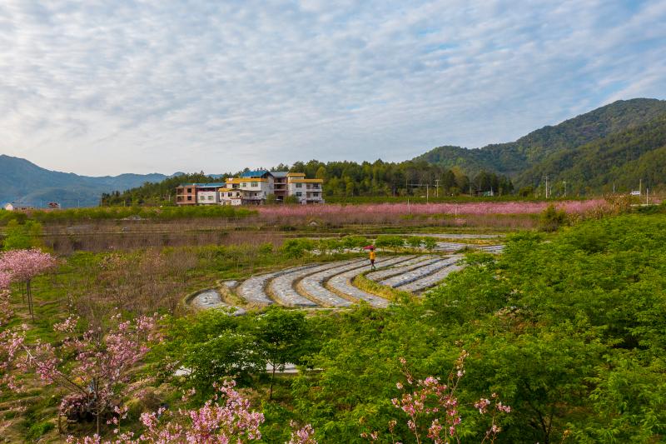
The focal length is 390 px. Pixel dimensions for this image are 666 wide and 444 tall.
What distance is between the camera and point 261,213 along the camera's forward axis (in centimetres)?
4444

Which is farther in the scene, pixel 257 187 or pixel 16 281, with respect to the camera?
pixel 257 187

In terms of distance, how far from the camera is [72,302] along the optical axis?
1408cm

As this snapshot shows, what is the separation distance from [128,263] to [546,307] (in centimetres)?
1906

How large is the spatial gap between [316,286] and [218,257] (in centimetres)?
900

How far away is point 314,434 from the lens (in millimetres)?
4355

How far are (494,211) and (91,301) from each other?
1668 inches

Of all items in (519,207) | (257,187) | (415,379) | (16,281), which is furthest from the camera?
(257,187)

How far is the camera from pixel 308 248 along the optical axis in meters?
24.2

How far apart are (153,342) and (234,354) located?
3.83 meters

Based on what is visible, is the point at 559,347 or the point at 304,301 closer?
the point at 559,347

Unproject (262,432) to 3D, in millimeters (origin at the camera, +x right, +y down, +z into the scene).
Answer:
(-802, 2403, 4496)

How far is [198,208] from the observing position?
1766 inches

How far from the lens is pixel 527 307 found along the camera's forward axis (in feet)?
30.0

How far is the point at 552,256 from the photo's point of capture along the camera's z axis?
42.1ft

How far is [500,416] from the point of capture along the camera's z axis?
4742 millimetres

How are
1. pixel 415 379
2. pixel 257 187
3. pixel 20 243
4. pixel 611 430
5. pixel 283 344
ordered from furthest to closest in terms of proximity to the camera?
pixel 257 187
pixel 20 243
pixel 283 344
pixel 415 379
pixel 611 430

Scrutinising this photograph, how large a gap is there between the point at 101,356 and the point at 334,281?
11416mm

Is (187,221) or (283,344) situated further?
(187,221)

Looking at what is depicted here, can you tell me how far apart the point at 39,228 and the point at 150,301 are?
2258cm

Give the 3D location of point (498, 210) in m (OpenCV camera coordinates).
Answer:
(19.46, -1.37, 46.41)

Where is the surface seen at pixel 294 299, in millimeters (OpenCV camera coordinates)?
(-1464, 2928, 14906)

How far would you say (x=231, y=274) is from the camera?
66.1ft
